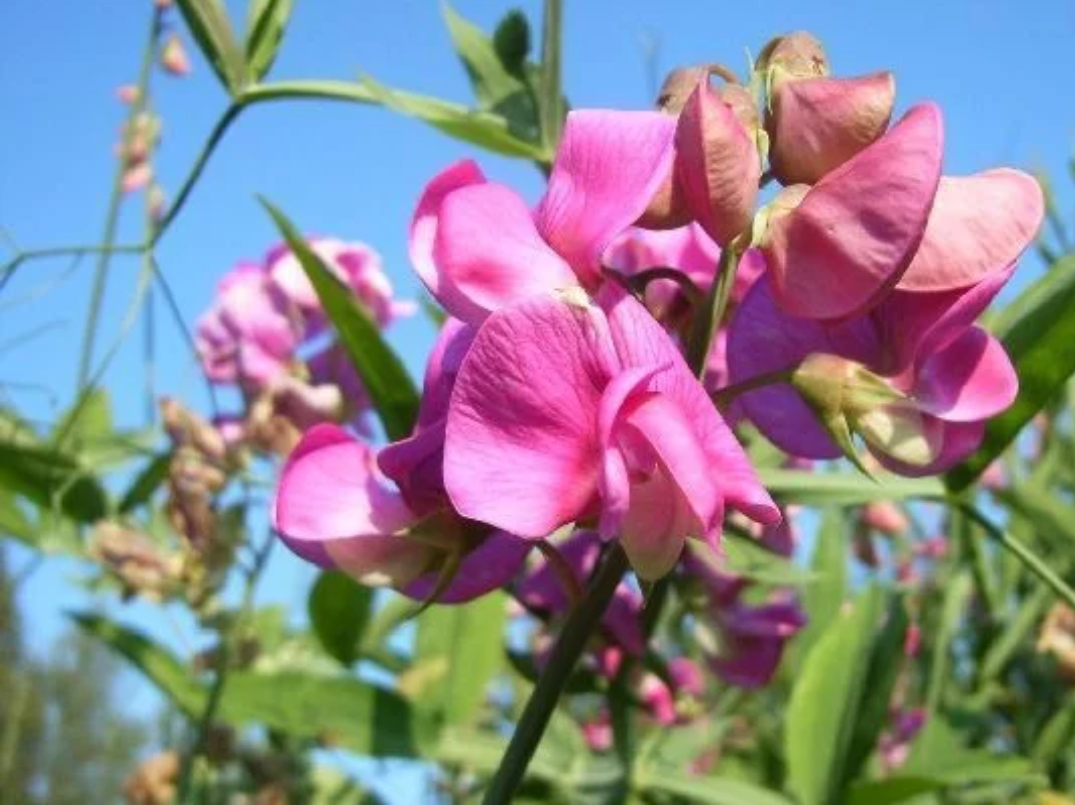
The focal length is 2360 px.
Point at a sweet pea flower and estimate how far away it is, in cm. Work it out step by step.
Position in the image: (593, 430)
Opposite edges: (464, 362), (767, 523)
Apparent size = sqrt((767 - 464)^2 + (523 - 362)^2) = 343 px
Real size: about 3.1 cm
Depth = focal length * real size / apparent size = 2360 * 3.1 / 343 = 21.3 cm
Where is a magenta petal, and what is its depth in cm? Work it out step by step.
Position in the image: (529, 416)
Opposite edges: (505, 529), (555, 297)
Apparent size = sqrt((555 - 505)^2 + (529 - 297)^2) = 237 px
Real size: about 2.1 cm
Depth = focal length * real size / apparent size = 2360 * 2.1 / 237 = 20.9 cm
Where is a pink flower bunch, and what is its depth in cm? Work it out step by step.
Position in the image: (630, 319)
Opposite edges: (279, 519), (1029, 180)
Apparent size = sqrt((1029 - 279)^2 + (519 - 180)^2) = 823 px
Real size: about 8.0 cm
Depth = focal length * real size / apparent size = 2360 * 8.0 / 823 = 22.9 cm
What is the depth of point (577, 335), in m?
0.214
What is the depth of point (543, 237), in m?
0.232
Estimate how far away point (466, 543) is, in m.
0.243
